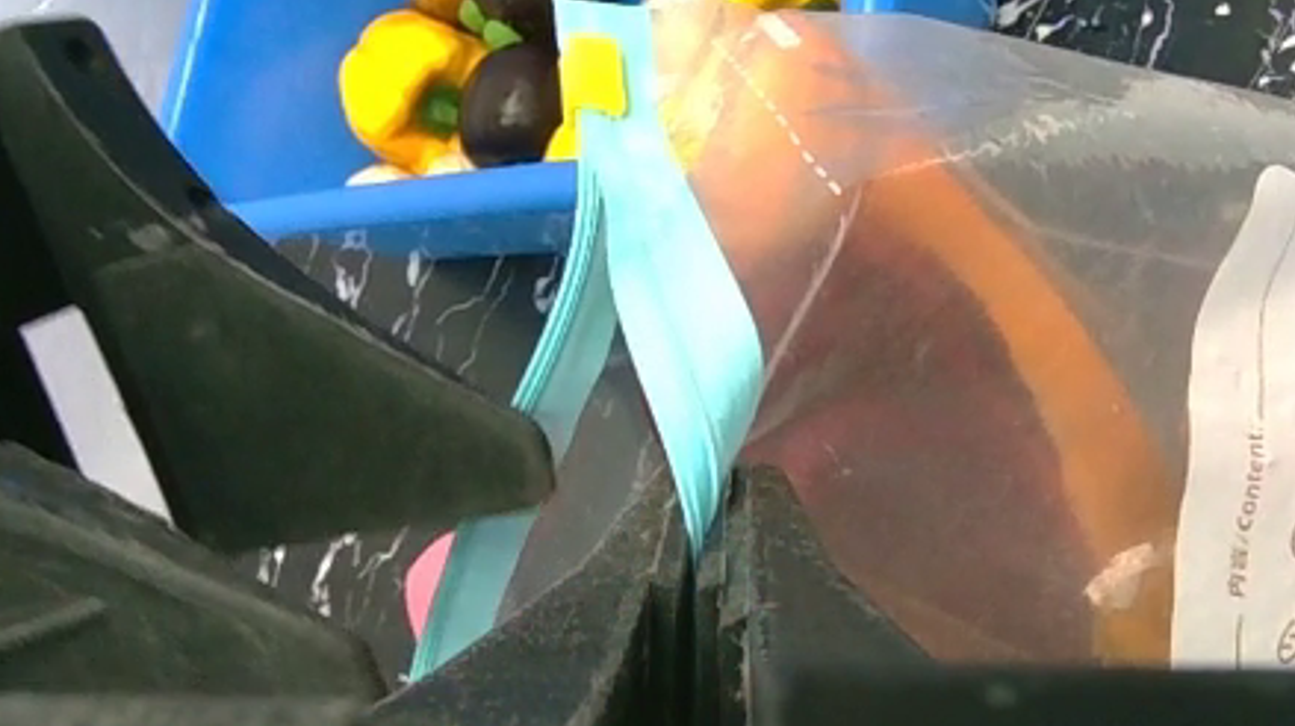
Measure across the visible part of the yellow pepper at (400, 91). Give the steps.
Physical size ≈ 7.0 cm
Endpoints: (378, 159), (427, 16)
Size in pixels = √((427 - 378)² + (159 - 16)²) = 151 px
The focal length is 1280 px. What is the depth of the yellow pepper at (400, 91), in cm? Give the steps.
Depth = focal length × physical size / size in pixels = 1280 × 7.0 / 151 = 59.3 cm
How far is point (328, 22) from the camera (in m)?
0.639
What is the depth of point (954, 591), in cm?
17.4
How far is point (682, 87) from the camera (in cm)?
18.0
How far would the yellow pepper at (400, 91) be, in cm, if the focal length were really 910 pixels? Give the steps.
Depth = focal length × physical size / size in pixels = 910 × 7.0 / 151 = 42.2 cm
